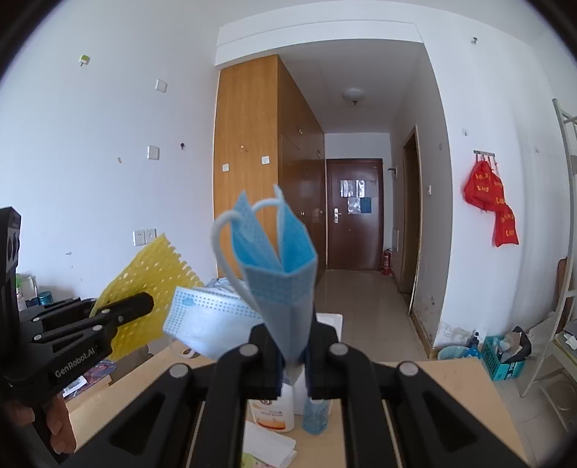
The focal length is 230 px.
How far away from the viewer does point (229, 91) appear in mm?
1731

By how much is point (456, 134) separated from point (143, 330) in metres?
1.81

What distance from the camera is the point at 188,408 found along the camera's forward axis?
5.2cm

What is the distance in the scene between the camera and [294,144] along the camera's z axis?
2.08 m

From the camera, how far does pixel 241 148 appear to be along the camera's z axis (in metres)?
1.75

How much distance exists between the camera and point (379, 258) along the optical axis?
3.90 metres

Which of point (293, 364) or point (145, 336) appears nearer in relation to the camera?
point (293, 364)

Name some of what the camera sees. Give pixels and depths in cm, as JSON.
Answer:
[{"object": "wooden table", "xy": [452, 380], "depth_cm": 36.2}]

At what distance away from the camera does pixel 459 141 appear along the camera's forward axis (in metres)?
1.16

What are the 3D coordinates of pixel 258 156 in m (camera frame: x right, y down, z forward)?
(-0.232, -0.614, 1.719)

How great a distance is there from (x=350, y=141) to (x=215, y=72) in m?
2.83

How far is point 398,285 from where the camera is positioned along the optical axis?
9.616ft

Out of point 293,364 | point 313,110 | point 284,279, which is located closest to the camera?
point 284,279

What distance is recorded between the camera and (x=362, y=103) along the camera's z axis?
255.8 cm

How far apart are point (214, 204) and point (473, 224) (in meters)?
2.02

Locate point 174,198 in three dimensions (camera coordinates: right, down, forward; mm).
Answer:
(-788, -253, 1433)

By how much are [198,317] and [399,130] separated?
3.44 m

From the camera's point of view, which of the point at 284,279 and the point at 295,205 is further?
the point at 295,205
